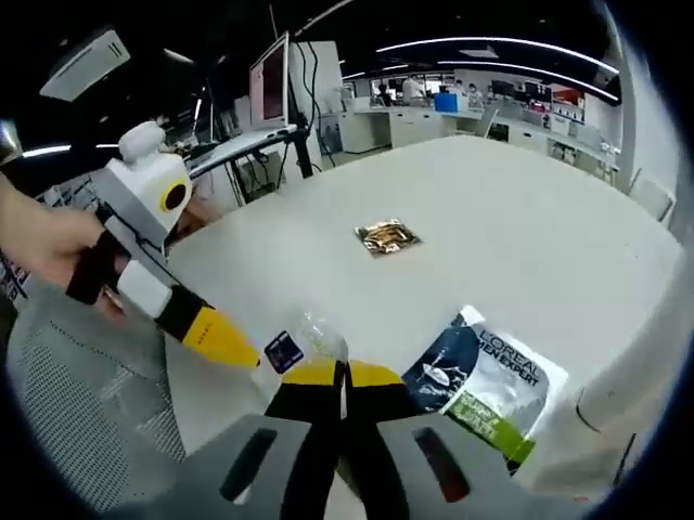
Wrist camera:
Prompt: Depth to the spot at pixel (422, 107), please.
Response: Maybe 247.2 centimeters.

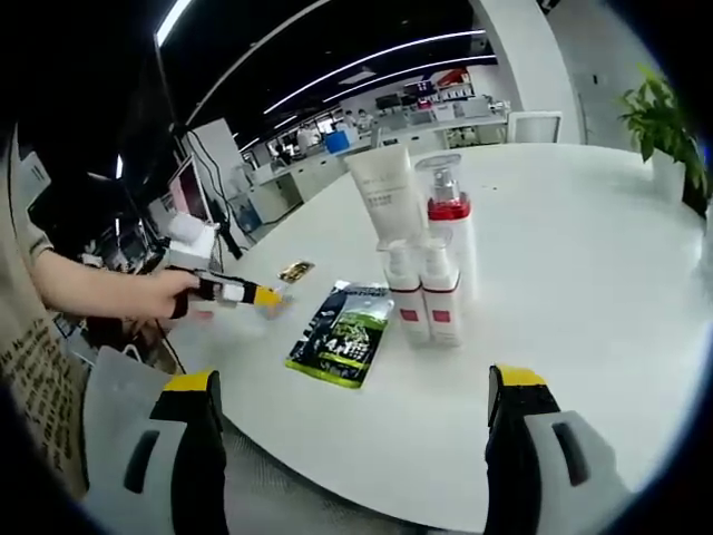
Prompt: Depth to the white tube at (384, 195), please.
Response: Maybe 20.4 centimeters.

